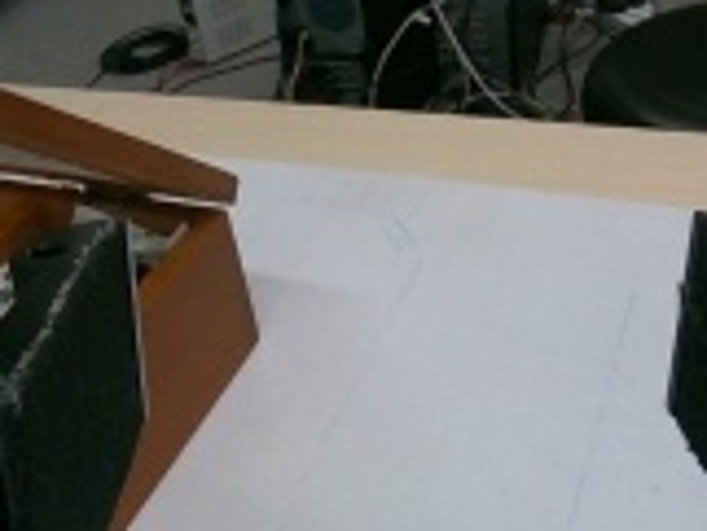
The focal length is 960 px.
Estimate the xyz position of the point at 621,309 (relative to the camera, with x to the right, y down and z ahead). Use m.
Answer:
(0.083, 0.014, 0.298)

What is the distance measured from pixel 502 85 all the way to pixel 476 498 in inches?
61.35

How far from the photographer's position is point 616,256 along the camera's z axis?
0.32 metres

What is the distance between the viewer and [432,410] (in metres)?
0.27

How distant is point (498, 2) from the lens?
5.446ft

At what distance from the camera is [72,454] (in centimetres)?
8.7

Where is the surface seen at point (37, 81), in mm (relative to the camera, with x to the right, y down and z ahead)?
(-744, -431, 2264)

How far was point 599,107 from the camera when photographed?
89.1 centimetres

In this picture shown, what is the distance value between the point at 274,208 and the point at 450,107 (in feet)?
4.73

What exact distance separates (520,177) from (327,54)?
1299 mm

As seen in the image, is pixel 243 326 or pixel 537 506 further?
pixel 243 326

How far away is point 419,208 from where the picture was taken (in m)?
0.36

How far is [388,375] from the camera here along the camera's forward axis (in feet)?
0.94

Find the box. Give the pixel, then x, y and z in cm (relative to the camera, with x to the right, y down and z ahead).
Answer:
[182, 326], at (-4.8, 1.7, 26.4)

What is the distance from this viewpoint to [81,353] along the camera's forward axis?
0.297 ft

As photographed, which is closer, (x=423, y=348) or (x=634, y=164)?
(x=423, y=348)

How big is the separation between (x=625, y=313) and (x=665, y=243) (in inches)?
1.53

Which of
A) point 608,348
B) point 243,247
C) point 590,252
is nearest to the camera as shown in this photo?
point 608,348
